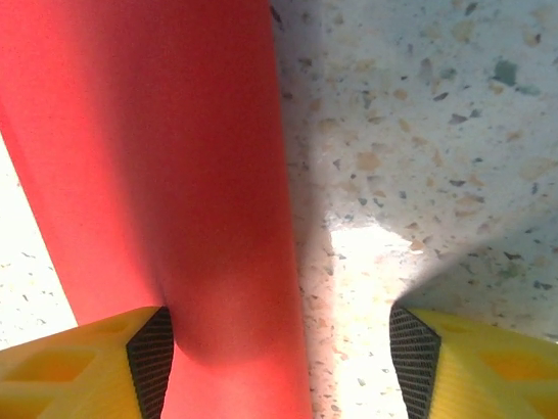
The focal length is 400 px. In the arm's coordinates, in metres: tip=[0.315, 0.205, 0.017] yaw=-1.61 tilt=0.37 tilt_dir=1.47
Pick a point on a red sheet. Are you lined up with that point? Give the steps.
Red sheet: pixel (120, 43)
Going straight down, the gripper lands at: (283, 326)
Error right in the picture: about -0.021 m
Error up in the picture: about 0.063 m
Picture right, in the arm's axes = (cos(yaw), sin(yaw)) = (cos(-1.61), sin(-1.61)) = (-0.039, -0.999)
Picture up, in the arm's axes = (-sin(yaw), cos(yaw)) = (0.999, -0.039)
Move = error right * picture right + error up * picture up = -0.021 * (-0.039, -0.999) + 0.063 * (0.999, -0.039) = (0.064, 0.019) m
New position = tip + move = (0.315, 0.205) + (0.064, 0.019) = (0.379, 0.224) m
Distance to move = sqrt(0.064^2 + 0.019^2) = 0.067 m
Lined up (within 0.02 m)? 0.067 >= 0.02, so no
